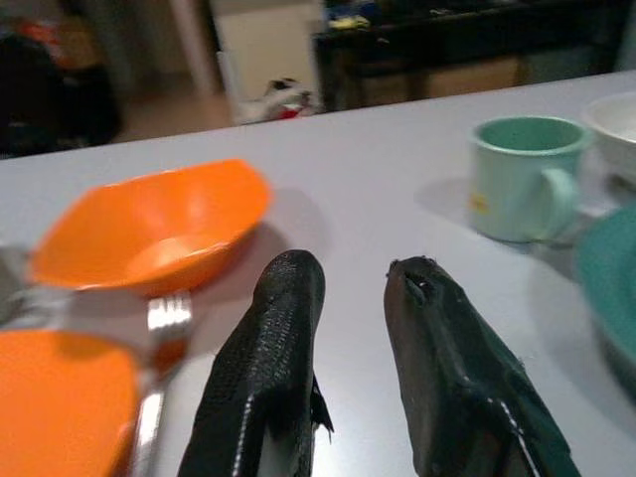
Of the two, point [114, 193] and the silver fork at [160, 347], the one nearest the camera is the silver fork at [160, 347].
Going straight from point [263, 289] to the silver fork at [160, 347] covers 22.5 centimetres.
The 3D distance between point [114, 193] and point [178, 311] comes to 16.0 centimetres.
